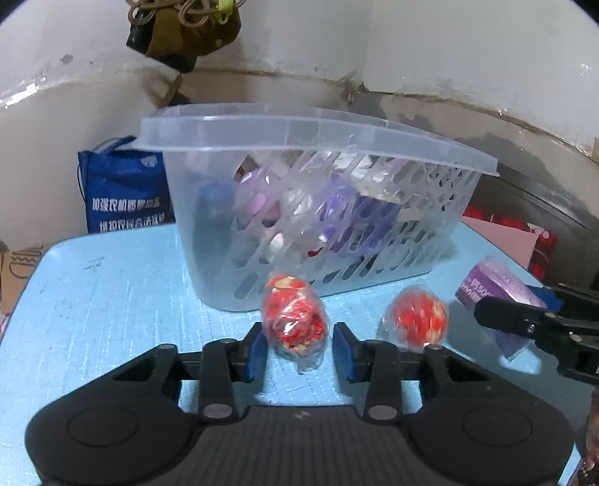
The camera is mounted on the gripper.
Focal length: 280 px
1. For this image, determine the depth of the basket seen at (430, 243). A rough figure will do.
24 centimeters
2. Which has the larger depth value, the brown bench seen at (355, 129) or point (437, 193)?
I don't see any brown bench in this image.
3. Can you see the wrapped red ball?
yes
